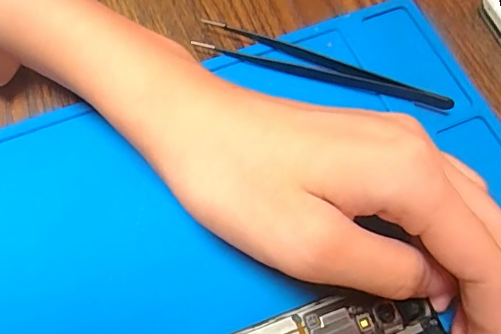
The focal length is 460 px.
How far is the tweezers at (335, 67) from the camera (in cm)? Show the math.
Edges: (203, 22), (441, 95)
True span across the line of sight ≈ 11.2 cm
Apparent span = √((441 - 203)² + (95 - 22)²) = 249 px
Distance = focal length × true span / apparent span = 460 × 11.2 / 249 = 20.7 cm
